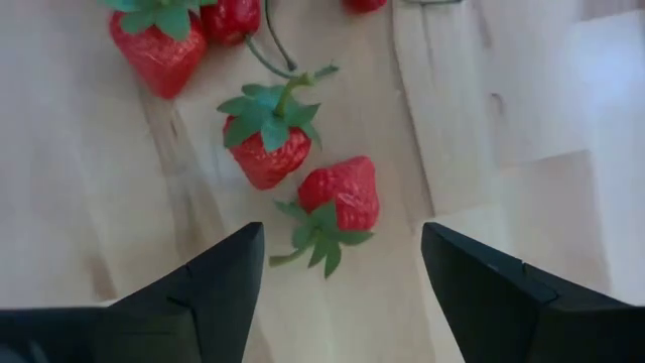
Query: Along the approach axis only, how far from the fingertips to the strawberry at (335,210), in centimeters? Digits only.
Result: 0.6
